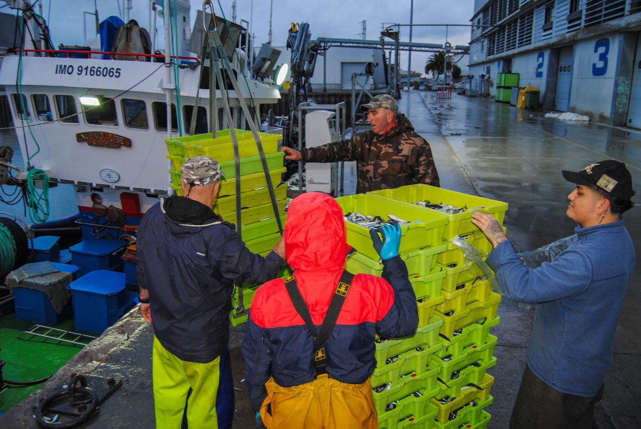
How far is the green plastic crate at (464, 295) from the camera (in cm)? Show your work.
Edges: (436, 307), (492, 287)
Actual span ≈ 40.8 cm
Span in pixels = √((492 - 436)² + (307 - 287)²) = 59 px
Focal length ≈ 440 px
Depth = focal length · actual span / span in pixels = 440 · 40.8 / 59 = 304.3 cm
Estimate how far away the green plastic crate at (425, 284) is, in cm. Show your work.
Edges: (412, 285), (446, 273)
Actual span ≈ 23.1 cm
Span in pixels = √((446 - 412)² + (285 - 273)²) = 36 px
Depth = focal length · actual span / span in pixels = 440 · 23.1 / 36 = 282.3 cm
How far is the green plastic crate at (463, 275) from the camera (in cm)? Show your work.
Edges: (441, 286), (485, 278)
Actual span ≈ 29.2 cm
Span in pixels = √((485 - 441)² + (286 - 278)²) = 45 px
Depth = focal length · actual span / span in pixels = 440 · 29.2 / 45 = 285.5 cm
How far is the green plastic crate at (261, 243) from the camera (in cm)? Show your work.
Edges: (246, 246), (281, 236)
Actual span ≈ 36.0 cm
Span in pixels = √((281 - 246)² + (246 - 236)²) = 36 px
Depth = focal length · actual span / span in pixels = 440 · 36.0 / 36 = 440.0 cm
